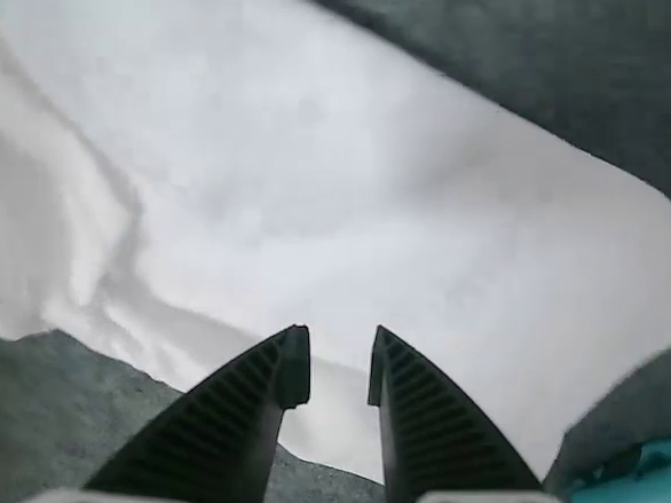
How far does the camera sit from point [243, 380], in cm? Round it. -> Its depth is about 11 cm.
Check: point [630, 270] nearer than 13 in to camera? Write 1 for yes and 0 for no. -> 1
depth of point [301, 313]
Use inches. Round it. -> The depth is 8 in.
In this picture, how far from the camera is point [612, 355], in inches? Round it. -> Point [612, 355] sits about 8 in away.
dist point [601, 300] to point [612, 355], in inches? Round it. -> Looks like 1 in.
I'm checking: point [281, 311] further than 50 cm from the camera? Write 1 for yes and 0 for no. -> 0
